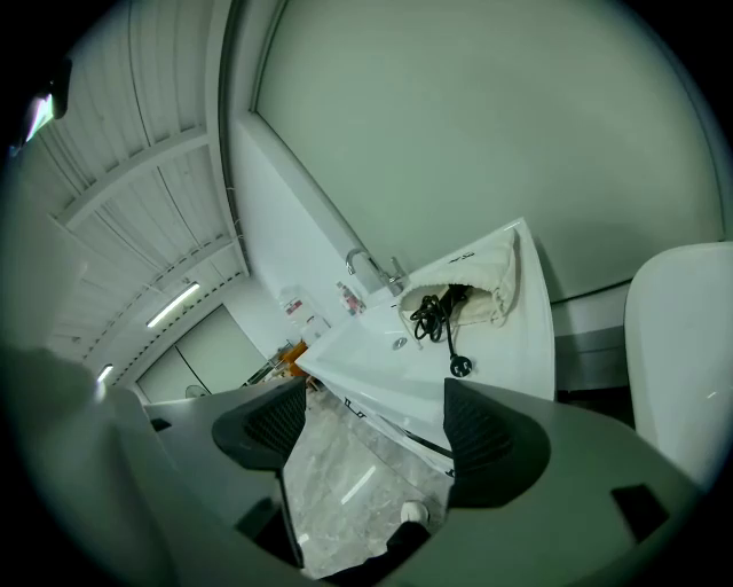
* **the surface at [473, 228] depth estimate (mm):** 541
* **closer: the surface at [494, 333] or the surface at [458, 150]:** surface at [494, 333]
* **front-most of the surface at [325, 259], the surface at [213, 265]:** surface at [325, 259]
